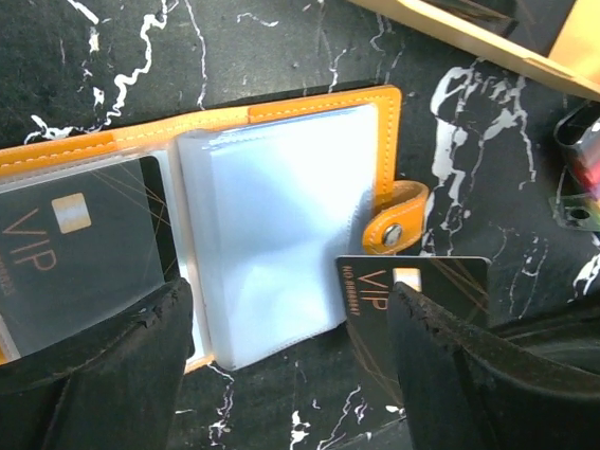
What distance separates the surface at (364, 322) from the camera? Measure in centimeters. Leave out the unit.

18.6

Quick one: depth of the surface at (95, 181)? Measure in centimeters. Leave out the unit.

13.3

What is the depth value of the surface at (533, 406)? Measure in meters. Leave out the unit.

0.059

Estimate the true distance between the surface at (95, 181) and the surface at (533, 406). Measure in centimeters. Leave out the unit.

12.2

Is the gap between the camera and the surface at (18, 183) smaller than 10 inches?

yes

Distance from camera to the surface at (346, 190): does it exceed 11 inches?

no

